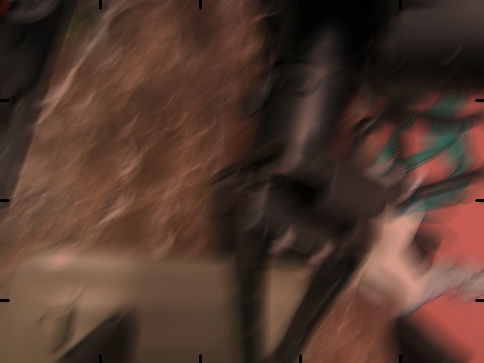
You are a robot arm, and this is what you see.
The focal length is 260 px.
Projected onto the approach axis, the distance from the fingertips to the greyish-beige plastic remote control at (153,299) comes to 0.4 inches.
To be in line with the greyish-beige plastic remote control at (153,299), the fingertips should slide 1.6 inches left.
